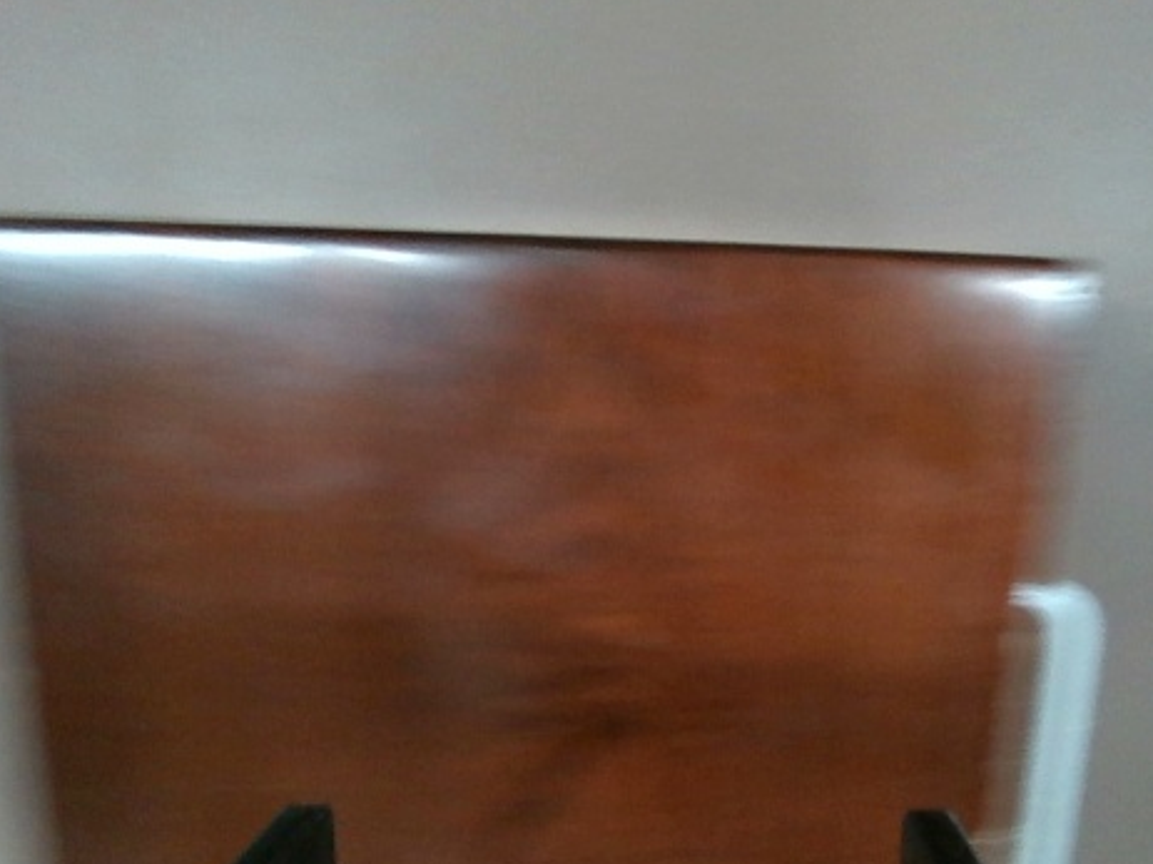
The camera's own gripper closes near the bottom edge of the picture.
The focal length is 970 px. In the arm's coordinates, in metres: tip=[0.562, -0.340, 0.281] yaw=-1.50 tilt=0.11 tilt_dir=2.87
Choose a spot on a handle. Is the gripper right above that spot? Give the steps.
Handle: pixel (1062, 735)
Going straight down, the gripper lands at: (646, 689)
Gap right in the image ≈ 0.181 m
Gap up in the image ≈ -0.113 m
Image right, in the arm's axes = (cos(yaw), sin(yaw)) = (cos(-1.50), sin(-1.50)) = (0.071, -0.997)
Image up, in the arm's axes = (-sin(yaw), cos(yaw)) = (0.997, 0.071)
Move = gap right * image right + gap up * image up = 0.181 * (0.071, -0.997) + (-0.113) * (0.997, 0.071) = (-0.100, -0.188) m
Target = tip + move = (0.562, -0.340) + (-0.100, -0.188) = (0.462, -0.528) m
Distance to move = sqrt((-0.100)^2 + (-0.188)^2) = 0.213 m
Lined up (within 0.02 m)? 0.213 >= 0.02, so no
